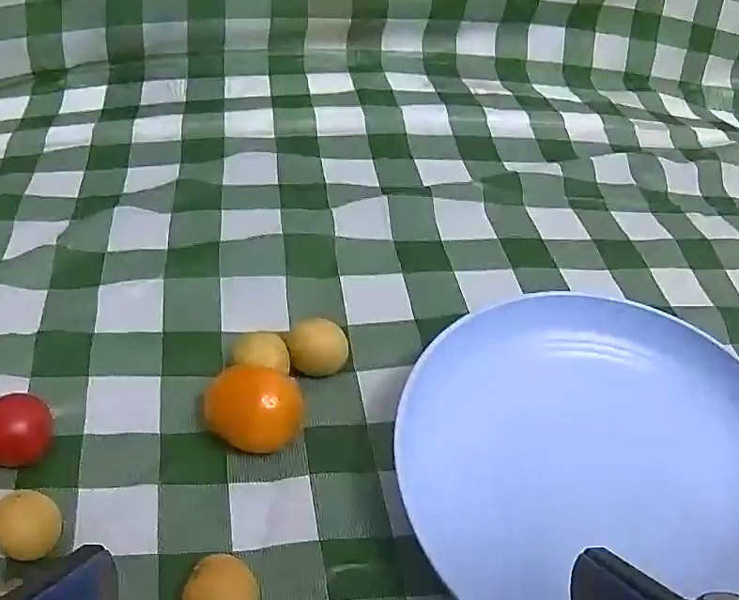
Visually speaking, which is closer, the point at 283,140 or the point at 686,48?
the point at 283,140

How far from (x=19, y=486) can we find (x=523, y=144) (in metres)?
0.385

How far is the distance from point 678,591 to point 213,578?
180 millimetres

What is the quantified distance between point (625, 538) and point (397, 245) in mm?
197

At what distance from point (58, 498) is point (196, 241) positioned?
0.162m

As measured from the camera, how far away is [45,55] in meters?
0.469

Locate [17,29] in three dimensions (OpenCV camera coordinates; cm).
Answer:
(-26.0, -21.1, 45.1)

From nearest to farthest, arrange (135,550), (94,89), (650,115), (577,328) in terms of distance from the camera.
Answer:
(135,550) → (577,328) → (94,89) → (650,115)

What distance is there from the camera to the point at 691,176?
0.476 meters

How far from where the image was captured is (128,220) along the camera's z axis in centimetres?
37.1

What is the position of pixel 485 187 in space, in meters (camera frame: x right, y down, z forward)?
(0.071, -0.070, 0.421)

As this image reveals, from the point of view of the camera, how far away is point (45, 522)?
0.223m

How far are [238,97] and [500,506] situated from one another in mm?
350

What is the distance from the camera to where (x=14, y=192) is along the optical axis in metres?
0.383

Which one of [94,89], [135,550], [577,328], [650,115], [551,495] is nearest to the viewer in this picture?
[135,550]

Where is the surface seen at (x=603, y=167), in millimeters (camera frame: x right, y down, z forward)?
(162, -95, 463)

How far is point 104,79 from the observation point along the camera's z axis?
490 mm

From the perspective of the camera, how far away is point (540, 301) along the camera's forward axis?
327 millimetres

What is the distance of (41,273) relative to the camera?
1.092 ft

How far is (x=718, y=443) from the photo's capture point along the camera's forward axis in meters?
0.298

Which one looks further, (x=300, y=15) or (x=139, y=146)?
(x=300, y=15)

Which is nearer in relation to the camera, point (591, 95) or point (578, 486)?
point (578, 486)

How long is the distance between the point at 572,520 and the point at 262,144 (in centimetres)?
30.1
